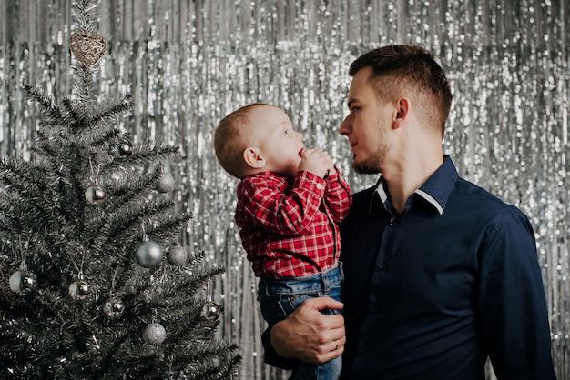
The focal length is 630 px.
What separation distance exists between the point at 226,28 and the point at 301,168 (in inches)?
58.8

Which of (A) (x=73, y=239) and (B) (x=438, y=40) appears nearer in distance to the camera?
(A) (x=73, y=239)

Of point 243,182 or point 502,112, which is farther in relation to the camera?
point 502,112

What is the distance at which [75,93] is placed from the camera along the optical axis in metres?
1.48

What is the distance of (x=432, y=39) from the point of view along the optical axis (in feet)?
9.52

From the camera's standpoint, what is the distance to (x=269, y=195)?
4.83ft

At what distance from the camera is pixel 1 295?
4.73ft

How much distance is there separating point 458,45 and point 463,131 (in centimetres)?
40

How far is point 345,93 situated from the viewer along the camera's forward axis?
2816 millimetres

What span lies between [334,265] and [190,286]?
0.39 m

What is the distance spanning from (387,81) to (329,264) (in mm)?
478

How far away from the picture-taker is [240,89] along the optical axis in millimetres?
2756

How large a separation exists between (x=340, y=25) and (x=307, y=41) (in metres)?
0.17

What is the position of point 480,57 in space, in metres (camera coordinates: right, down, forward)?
(0.90, -0.61, 2.92)

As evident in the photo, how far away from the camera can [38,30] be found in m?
2.73

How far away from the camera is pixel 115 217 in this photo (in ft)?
4.87

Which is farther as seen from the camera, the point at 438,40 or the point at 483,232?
the point at 438,40

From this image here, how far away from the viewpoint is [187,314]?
1.62 m

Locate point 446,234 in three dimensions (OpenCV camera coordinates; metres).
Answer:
(0.35, 0.10, 1.38)

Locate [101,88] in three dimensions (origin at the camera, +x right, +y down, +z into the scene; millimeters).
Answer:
(-781, -432, 2699)

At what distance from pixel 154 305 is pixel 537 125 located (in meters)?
2.14
